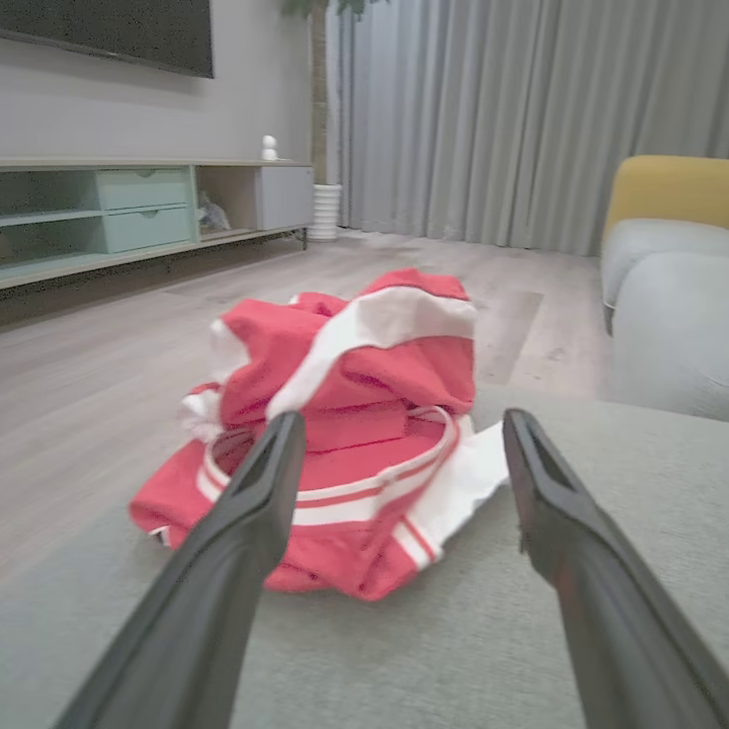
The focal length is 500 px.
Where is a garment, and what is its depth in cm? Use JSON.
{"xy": [362, 360], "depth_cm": 24.8}
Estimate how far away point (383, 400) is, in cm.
26.3
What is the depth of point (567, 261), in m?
3.136
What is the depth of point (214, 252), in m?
2.793
